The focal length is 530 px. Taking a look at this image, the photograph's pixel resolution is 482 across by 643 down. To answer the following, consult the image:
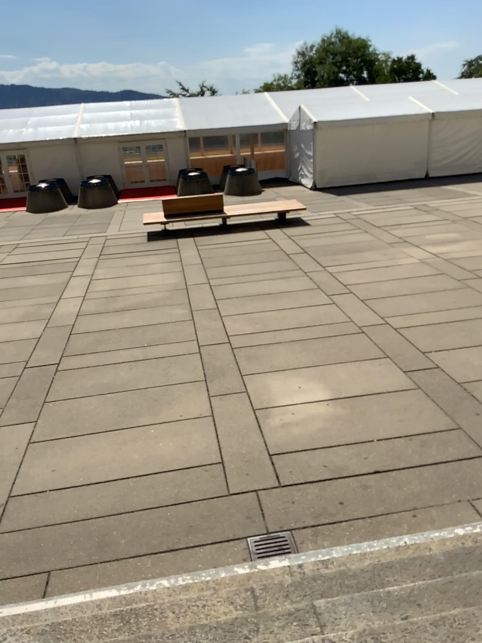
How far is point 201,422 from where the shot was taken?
16.3 ft

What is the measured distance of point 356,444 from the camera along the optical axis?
4441 mm

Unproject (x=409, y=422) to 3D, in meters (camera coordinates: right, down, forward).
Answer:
(1.48, 0.94, 4.62)

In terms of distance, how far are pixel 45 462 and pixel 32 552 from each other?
1.06 meters

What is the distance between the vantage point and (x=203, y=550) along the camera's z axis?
3.52 m

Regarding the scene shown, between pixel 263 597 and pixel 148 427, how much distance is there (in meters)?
2.44

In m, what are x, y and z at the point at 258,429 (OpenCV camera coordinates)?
(0.17, 1.03, 4.76)

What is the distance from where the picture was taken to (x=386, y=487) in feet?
12.9

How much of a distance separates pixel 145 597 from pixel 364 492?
176 cm

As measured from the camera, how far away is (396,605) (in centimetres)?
245

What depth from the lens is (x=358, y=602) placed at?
2545 mm

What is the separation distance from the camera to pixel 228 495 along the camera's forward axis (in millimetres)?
3965

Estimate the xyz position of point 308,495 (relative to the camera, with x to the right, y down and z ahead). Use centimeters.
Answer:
(51, 133, 391)

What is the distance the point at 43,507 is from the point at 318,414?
96.5 inches

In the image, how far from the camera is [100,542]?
3.62 meters

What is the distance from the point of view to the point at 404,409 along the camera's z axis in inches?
189
